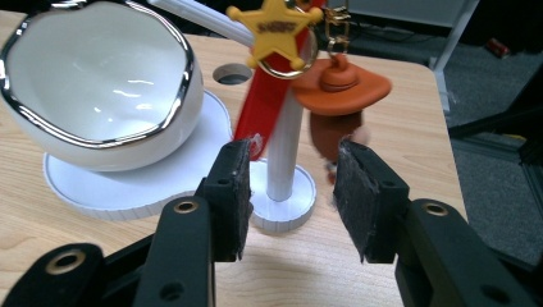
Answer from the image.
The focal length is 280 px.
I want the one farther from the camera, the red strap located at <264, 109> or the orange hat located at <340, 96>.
the red strap
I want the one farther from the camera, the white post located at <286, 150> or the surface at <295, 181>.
the surface at <295, 181>
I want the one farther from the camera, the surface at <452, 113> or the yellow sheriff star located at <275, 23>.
the surface at <452, 113>
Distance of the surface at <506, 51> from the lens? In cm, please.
155.1 cm
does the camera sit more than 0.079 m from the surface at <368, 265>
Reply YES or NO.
YES
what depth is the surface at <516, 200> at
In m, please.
0.945 m
